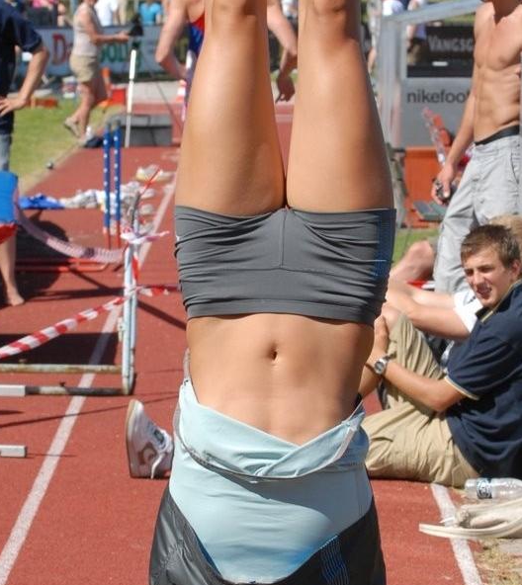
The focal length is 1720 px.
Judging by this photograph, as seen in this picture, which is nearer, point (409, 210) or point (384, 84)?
point (409, 210)

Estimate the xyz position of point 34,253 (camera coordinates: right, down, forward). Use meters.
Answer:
(-1.84, -0.31, 14.00)

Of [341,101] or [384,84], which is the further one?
[384,84]

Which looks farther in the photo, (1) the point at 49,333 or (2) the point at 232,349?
(1) the point at 49,333

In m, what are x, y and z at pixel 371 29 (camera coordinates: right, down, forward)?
(2.32, -5.54, 36.44)

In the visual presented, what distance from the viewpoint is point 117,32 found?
101ft

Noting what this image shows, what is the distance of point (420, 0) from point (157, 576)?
32208 millimetres

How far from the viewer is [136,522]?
7.55 m

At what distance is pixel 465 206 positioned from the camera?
9958 millimetres

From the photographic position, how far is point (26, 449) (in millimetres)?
8614

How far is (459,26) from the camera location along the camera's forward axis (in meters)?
18.3

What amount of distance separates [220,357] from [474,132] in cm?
680

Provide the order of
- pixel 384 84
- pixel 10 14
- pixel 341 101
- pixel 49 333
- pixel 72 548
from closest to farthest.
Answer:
pixel 341 101, pixel 72 548, pixel 49 333, pixel 10 14, pixel 384 84

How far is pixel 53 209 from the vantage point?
52.5ft

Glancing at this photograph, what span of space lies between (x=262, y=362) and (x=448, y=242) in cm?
653

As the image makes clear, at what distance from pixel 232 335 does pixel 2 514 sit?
4354mm

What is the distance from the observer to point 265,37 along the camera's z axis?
3490 millimetres

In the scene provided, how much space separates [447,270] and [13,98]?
12.0 feet

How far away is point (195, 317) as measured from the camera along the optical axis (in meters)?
3.58

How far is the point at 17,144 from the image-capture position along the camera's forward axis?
76.2 feet

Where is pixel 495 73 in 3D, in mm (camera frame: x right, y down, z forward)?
(1318, -1228, 9699)

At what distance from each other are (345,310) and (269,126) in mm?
400

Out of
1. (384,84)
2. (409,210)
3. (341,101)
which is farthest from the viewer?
(384,84)
